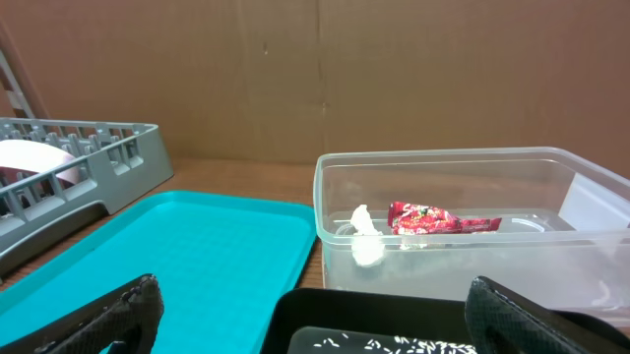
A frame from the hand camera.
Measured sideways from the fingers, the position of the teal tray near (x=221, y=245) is 121 mm left.
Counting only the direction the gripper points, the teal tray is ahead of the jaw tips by 273 mm.
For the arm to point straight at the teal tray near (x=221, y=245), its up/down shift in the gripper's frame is 188 mm down.
